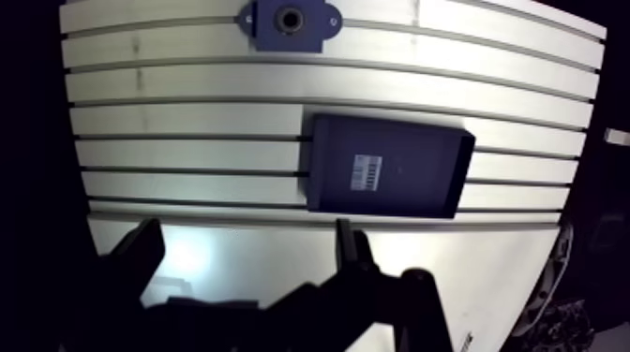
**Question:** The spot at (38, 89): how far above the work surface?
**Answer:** It's 16 mm up.

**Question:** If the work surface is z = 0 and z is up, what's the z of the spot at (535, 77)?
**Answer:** It's 0 mm up.

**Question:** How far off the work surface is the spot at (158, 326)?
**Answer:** It's 370 mm up.

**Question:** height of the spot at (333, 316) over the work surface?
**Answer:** Its height is 364 mm.

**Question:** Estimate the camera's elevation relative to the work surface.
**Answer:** It's 437 mm up.

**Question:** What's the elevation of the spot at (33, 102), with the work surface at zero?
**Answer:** It's 20 mm up.

